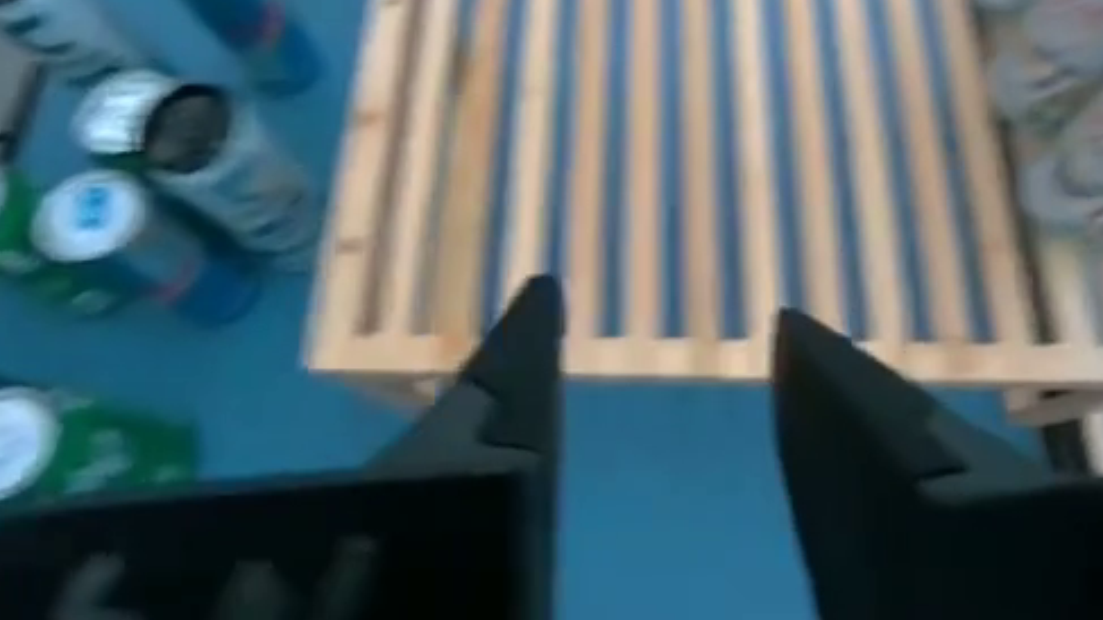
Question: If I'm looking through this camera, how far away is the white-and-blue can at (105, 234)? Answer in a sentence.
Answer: The camera's distance to the white-and-blue can at (105, 234) comes out to 36.2 centimeters.

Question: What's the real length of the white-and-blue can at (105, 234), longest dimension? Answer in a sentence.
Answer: Measured along its longest side, the white-and-blue can at (105, 234) is about 13.9 centimeters.

